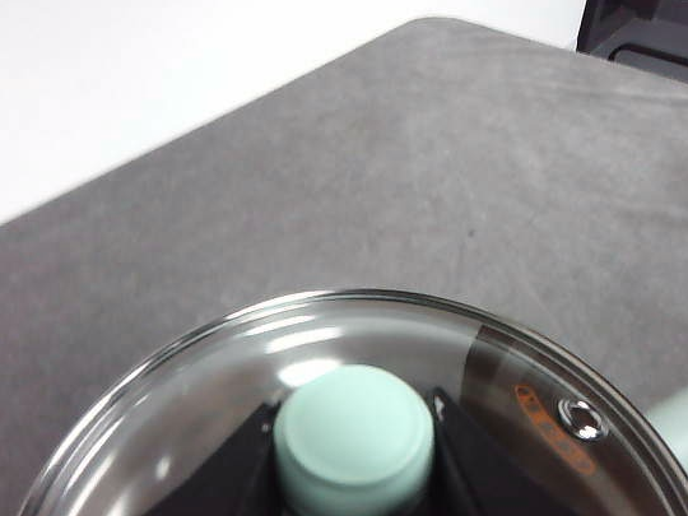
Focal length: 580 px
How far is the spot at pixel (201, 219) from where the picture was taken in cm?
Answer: 45.5
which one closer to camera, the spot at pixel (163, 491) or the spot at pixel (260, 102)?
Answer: spot at pixel (163, 491)
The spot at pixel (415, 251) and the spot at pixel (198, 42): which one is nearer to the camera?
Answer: spot at pixel (415, 251)
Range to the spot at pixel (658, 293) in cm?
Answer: 39.9
